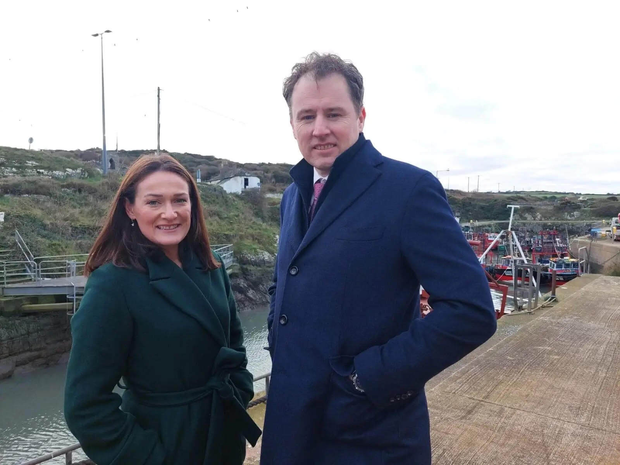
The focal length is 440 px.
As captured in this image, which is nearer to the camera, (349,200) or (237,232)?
(349,200)

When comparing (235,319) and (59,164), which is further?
(59,164)

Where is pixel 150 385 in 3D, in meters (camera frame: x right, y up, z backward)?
(-0.52, -0.50, -1.44)

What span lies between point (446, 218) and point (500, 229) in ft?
174

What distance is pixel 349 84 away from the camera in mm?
1367

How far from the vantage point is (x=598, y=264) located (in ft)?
71.7

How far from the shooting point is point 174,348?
145 centimetres

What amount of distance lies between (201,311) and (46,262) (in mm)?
12236

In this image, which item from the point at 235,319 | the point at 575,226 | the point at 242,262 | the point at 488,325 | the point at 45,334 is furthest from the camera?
the point at 575,226

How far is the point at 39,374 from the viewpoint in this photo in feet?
32.7

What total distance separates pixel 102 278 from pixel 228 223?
23.1m

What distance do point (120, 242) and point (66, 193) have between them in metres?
20.2

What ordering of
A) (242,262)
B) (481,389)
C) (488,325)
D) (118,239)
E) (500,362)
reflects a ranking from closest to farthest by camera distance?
(488,325), (118,239), (481,389), (500,362), (242,262)

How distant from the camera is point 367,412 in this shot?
1.23 metres

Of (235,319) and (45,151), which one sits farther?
(45,151)

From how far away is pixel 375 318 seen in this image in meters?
1.25

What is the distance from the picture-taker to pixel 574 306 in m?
6.80

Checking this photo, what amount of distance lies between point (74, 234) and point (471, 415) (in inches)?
618

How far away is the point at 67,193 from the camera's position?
1917 cm

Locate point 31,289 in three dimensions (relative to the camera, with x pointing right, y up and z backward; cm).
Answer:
(-655, -133, -1038)

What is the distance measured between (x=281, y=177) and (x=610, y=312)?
47062 millimetres

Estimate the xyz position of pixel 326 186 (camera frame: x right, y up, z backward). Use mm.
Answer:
(52, 144, -1368)

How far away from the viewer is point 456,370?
13.0 feet
